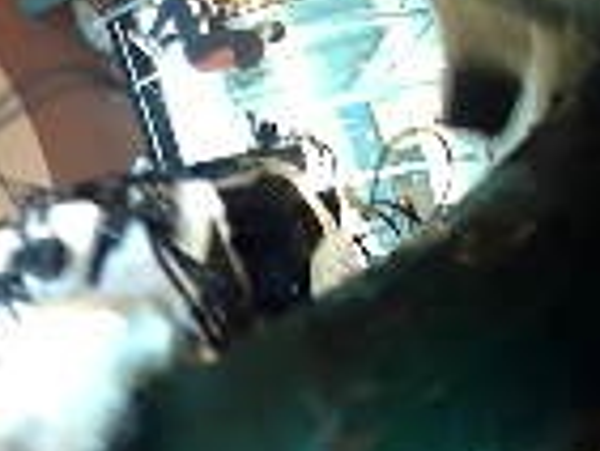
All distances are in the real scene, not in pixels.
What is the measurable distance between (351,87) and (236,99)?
1417 millimetres

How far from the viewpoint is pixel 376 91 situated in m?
3.862

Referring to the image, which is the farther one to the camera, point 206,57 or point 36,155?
point 206,57

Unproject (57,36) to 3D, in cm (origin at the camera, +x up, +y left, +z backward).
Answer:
(153.2, 153.4, -175.1)

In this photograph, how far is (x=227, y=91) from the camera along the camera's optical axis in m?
3.063

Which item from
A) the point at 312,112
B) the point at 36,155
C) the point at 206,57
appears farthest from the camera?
the point at 312,112

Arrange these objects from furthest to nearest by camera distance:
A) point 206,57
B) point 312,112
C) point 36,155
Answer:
point 312,112 > point 206,57 > point 36,155

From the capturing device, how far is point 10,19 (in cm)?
124.7

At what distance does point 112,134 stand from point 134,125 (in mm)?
549

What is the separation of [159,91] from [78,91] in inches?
41.22

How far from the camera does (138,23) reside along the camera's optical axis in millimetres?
2779

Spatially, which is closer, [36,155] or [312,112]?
[36,155]

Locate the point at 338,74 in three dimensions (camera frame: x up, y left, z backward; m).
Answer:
(1.674, -0.532, -3.721)

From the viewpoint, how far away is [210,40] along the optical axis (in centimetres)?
262.3

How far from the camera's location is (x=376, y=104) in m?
3.908

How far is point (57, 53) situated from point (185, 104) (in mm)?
1415

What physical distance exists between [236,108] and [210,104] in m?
0.252

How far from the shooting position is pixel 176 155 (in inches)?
124.16

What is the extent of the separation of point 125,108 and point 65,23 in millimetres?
990

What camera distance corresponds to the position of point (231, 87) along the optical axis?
3047 mm

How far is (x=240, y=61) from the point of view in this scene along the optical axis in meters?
2.730

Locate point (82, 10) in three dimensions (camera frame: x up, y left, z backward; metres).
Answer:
(2.059, 1.605, -2.172)
